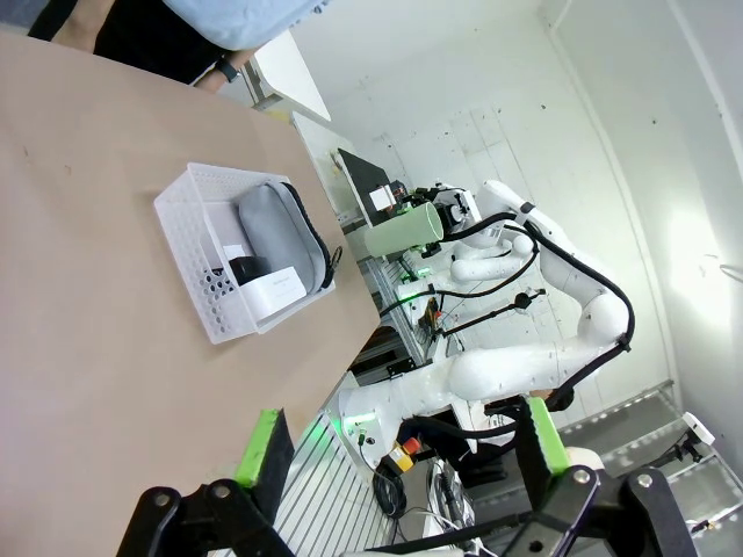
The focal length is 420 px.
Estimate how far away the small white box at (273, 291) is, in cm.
53.4
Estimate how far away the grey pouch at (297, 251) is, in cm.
66.6
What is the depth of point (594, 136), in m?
2.978
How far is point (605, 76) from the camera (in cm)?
254.7
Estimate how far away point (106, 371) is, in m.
0.320
